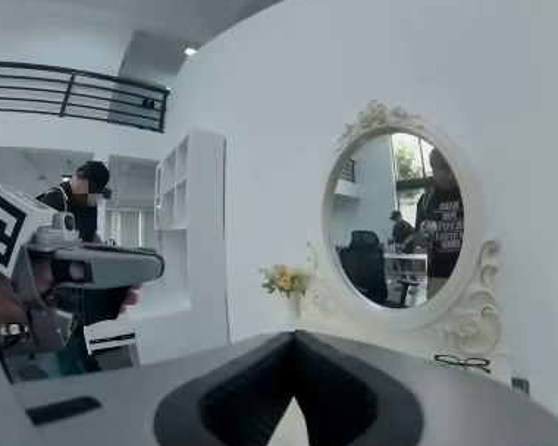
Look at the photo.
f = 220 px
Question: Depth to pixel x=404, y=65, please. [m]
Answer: about 0.558 meters

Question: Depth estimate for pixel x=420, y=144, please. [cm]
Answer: about 54.7 centimeters

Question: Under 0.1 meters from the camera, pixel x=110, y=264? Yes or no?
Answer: no

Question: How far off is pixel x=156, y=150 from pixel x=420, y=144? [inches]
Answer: about 134.6 inches

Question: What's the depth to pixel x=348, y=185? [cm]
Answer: about 74.6 centimeters

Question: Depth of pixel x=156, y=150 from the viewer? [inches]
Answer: about 118.0 inches

